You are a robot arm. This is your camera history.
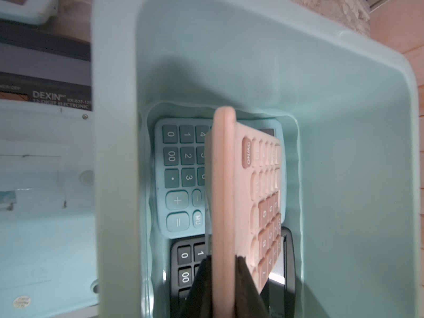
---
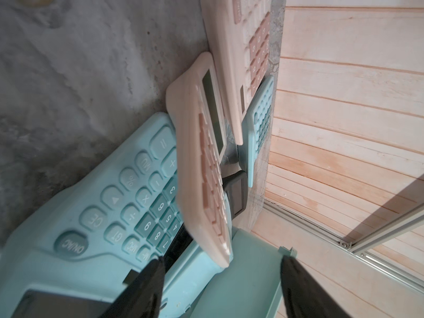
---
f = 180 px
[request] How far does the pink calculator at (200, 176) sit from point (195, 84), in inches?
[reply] 2.7
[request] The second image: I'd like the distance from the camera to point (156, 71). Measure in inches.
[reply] 5.1
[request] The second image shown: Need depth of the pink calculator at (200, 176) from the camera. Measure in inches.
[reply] 3.5
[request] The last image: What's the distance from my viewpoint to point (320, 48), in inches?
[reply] 12.0
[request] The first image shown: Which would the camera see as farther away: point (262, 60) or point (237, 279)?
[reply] point (262, 60)
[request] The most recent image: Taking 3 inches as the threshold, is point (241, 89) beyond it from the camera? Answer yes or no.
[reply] Yes
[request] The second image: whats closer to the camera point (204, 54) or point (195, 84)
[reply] point (195, 84)
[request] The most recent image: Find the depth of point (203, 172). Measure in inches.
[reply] 3.6
